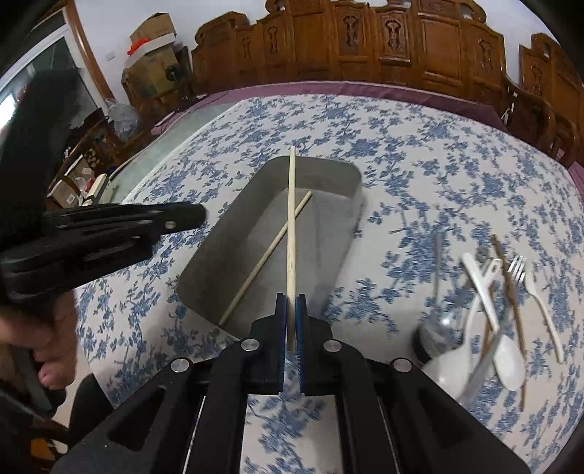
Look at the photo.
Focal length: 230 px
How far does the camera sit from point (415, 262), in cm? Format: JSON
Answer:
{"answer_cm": 20.7}
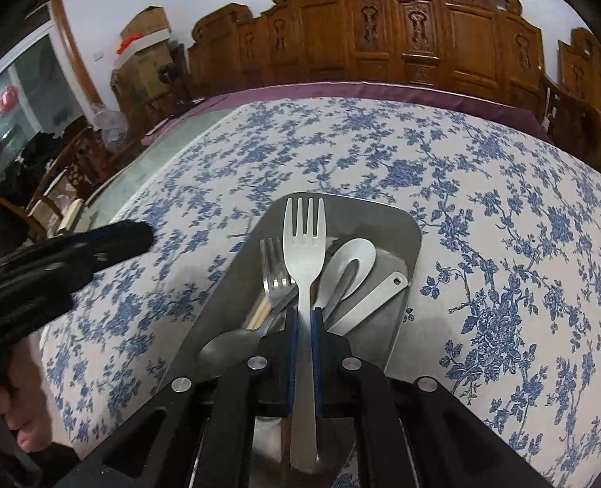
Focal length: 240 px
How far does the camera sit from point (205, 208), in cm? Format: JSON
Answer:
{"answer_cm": 31.9}
